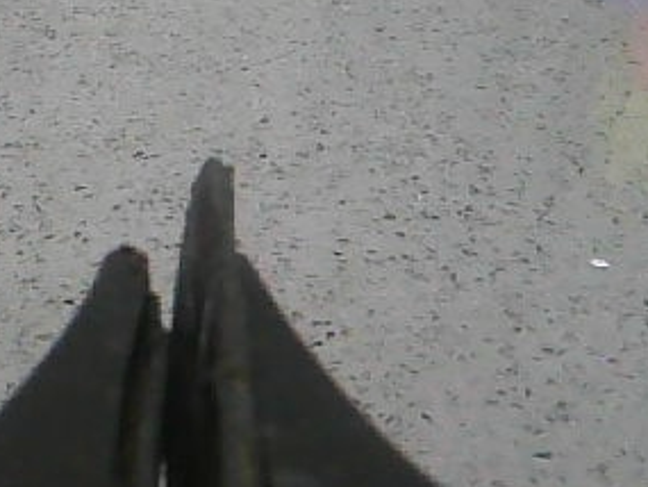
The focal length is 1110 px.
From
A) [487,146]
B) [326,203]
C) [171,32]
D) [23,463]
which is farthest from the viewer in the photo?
[171,32]

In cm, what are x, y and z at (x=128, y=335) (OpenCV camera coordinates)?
(-1.7, 0.8, 9.5)

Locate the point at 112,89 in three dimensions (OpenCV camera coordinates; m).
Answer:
(-0.063, -0.045, 0.327)

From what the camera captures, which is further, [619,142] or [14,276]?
[619,142]

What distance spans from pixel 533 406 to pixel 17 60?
191 mm

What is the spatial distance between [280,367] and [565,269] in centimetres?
19.3

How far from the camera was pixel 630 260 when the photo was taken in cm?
28.0

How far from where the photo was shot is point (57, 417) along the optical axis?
0.261ft

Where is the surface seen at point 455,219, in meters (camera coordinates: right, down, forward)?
(0.033, -0.006, 0.286)

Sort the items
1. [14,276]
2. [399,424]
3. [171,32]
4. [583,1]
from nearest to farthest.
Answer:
[399,424] → [14,276] → [171,32] → [583,1]

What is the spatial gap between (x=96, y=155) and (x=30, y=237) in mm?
41

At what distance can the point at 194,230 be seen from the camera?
125 mm

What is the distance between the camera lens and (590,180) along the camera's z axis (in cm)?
30.8

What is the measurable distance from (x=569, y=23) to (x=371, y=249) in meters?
0.164

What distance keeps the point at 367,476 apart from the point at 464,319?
181mm

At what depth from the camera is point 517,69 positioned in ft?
1.185

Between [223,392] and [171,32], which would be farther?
[171,32]

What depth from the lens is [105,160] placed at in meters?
0.293

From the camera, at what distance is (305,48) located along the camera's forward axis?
360 millimetres

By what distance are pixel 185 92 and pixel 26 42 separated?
6.1 centimetres

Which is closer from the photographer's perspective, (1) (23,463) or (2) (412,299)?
(1) (23,463)

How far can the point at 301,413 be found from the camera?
0.271ft

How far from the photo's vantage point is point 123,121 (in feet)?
1.019
